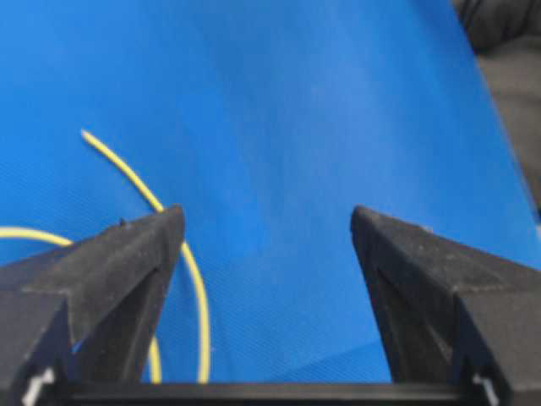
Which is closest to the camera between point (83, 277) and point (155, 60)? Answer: Point (83, 277), it seems.
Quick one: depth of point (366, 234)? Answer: It's 137 millimetres away.
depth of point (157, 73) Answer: Around 227 millimetres.
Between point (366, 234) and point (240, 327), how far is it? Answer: Approximately 100 millimetres.
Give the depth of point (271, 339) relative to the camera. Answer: 222 millimetres, roughly.
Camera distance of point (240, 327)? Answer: Around 220 millimetres.
